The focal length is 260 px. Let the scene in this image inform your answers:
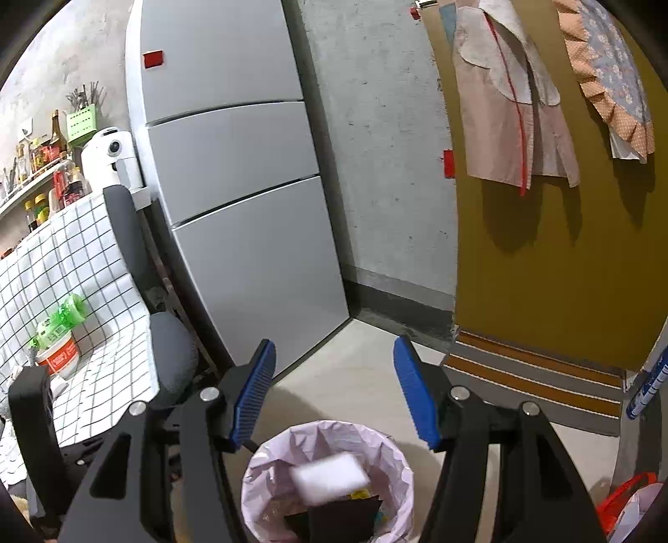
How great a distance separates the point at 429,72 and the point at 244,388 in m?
0.763

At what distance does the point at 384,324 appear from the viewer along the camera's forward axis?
1.031 m

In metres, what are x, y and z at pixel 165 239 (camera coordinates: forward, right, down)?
(0.632, -0.490, -0.125)

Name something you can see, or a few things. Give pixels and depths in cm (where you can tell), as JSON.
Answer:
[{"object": "grey fridge", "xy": [242, 209], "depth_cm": 64.4}, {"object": "checked cloth", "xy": [63, 301]}, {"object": "red-and-white cup", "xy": [59, 359]}]

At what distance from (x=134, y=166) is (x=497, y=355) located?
143.6 centimetres

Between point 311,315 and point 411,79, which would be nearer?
point 411,79

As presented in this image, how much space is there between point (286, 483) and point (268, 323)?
508 mm

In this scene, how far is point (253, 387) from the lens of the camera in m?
0.085

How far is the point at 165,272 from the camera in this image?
2.153 feet

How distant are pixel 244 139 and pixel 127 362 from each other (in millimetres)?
601

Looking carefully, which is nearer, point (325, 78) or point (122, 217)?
point (122, 217)

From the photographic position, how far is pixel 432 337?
0.904 m

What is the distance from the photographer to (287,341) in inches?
34.04

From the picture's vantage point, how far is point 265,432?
26.61 inches

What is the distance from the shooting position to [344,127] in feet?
2.465

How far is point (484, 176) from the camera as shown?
41.0 cm

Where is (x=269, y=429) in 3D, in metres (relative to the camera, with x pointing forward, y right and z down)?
(0.686, -0.196, 0.456)

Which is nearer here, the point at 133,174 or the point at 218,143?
the point at 218,143
